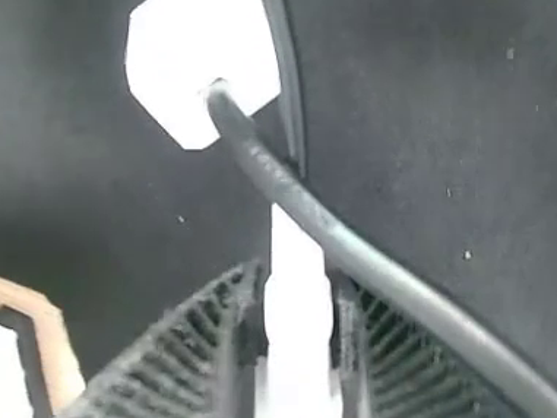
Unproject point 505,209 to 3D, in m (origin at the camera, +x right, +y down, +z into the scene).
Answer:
(0.076, 0.000, 0.217)

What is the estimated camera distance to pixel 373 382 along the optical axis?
98 millimetres

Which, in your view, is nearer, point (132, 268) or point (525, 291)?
point (525, 291)

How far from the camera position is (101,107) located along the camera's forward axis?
9.34 inches

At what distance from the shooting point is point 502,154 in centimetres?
21.3

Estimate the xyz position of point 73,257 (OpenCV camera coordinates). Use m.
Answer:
(-0.075, 0.018, 0.254)

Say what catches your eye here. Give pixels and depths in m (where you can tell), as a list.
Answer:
- white block (203, 43)
- plug (298, 351): 0.119 m

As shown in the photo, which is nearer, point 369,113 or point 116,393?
point 116,393

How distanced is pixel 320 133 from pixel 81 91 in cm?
8.5

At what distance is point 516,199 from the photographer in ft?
0.71

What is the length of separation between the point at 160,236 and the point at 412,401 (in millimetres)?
165

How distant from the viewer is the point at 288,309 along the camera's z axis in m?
0.12

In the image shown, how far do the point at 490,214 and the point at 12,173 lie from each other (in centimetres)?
17.1

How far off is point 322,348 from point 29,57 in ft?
0.56

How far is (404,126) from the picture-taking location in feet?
0.71

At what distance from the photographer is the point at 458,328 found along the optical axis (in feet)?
0.33

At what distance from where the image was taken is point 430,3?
0.21 m

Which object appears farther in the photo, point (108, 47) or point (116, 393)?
point (108, 47)
